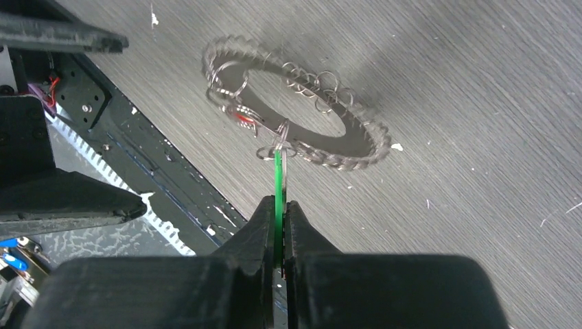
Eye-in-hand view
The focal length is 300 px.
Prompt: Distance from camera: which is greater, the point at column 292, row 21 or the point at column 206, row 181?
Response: The point at column 206, row 181.

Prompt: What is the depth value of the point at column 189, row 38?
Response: ~30.3 centimeters.

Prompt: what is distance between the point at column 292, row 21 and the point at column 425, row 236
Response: ~24.6 centimeters.

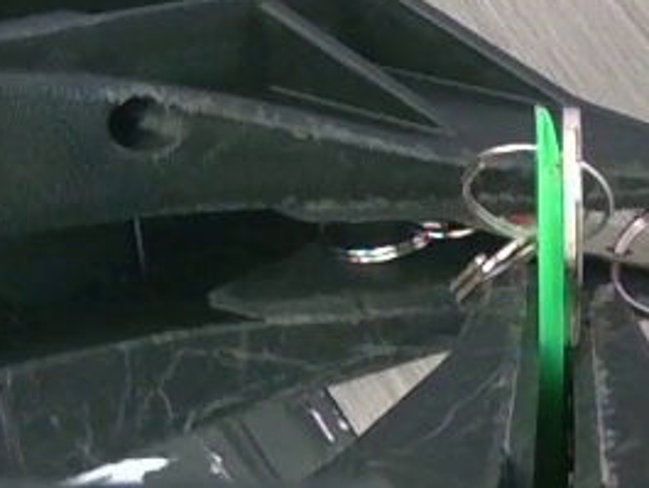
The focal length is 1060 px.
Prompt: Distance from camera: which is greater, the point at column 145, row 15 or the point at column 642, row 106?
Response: The point at column 642, row 106.

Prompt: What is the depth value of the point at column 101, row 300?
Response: ~17.0 centimeters.

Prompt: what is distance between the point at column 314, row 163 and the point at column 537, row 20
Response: ~40.7 centimeters.

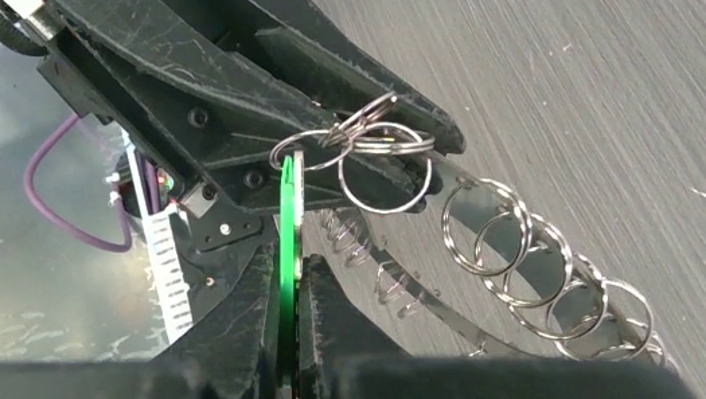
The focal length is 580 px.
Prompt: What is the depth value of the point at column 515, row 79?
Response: ~59.2 centimeters.

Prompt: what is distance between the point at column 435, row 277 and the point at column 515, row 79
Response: ~21.6 centimeters.

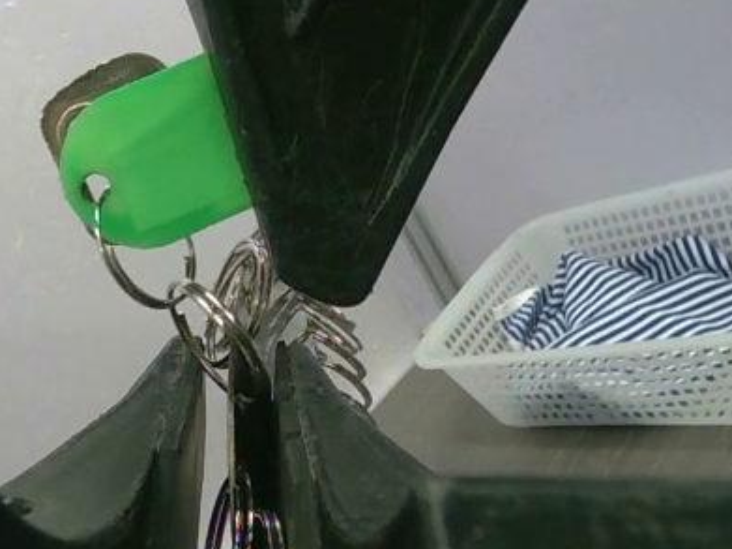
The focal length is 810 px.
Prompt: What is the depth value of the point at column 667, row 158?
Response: ~80.5 centimeters.

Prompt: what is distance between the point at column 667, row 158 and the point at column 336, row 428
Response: ~77.3 centimeters.

